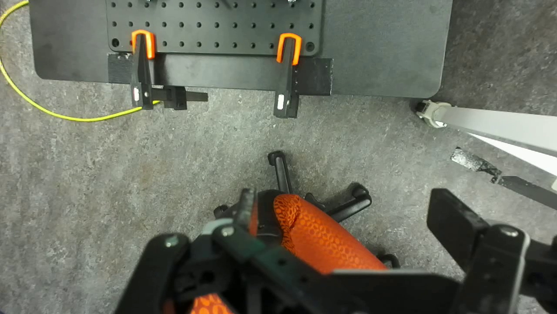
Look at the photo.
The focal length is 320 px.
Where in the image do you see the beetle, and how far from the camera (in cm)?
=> I can't see the beetle here.
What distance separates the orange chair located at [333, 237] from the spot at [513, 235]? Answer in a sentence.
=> I'd say 62.5 centimetres.
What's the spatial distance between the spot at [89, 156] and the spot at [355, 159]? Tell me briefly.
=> Roughly 111.6 centimetres.
